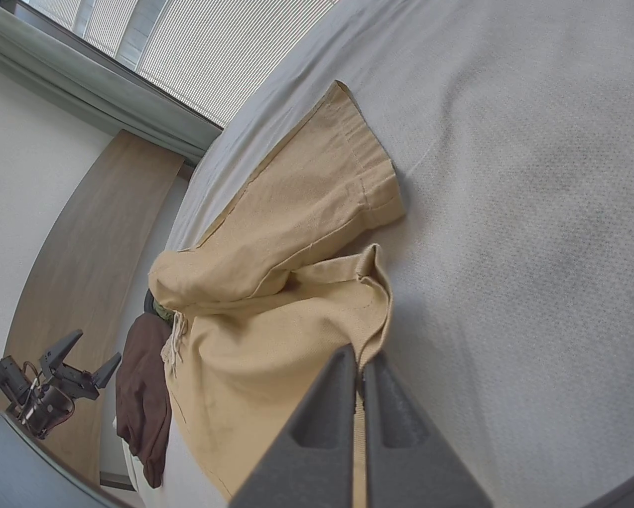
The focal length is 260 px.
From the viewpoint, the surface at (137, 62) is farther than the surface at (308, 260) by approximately 77cm.
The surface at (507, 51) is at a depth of 11cm.
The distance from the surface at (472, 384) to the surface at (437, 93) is 18cm.
